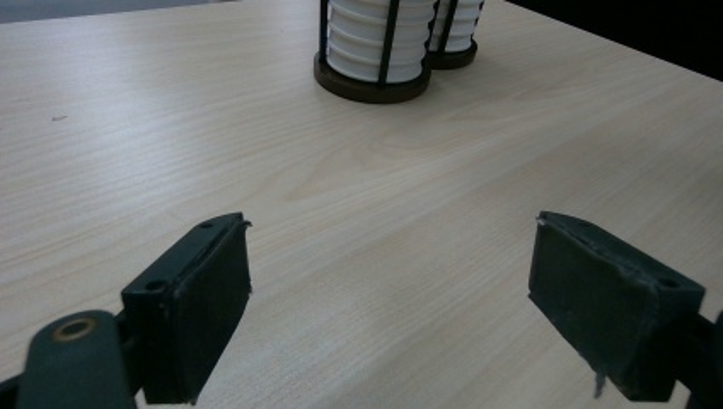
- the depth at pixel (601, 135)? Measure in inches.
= 12.0
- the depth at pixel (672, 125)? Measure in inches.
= 12.9
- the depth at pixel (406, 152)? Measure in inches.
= 10.3
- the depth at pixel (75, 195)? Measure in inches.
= 8.0
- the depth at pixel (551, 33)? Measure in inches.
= 19.2
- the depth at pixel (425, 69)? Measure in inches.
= 12.9
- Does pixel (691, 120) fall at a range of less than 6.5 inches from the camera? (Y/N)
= N
